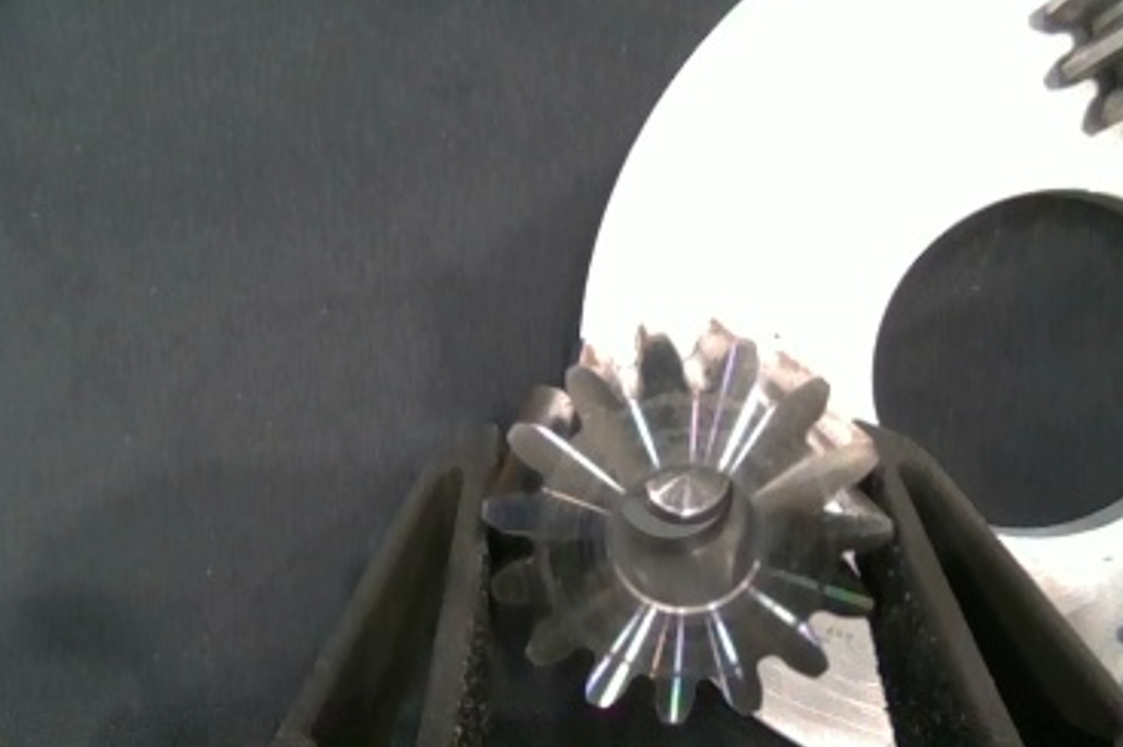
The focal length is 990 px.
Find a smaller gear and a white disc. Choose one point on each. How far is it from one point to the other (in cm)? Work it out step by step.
Smaller gear: at (691, 519), depth ≈ 9.9 cm
White disc: at (859, 117), depth ≈ 13.8 cm
Difference in the image plane ≈ 6.2 cm
Depth difference = 13.8 - 9.9 = 3.9 cm
Straight-line distance = √(difference in the image plane² + depth difference²) = √(6.2² + 3.9²) = 7.3 cm
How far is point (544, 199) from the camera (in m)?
0.153
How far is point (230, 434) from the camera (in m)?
0.167
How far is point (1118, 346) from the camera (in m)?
0.147
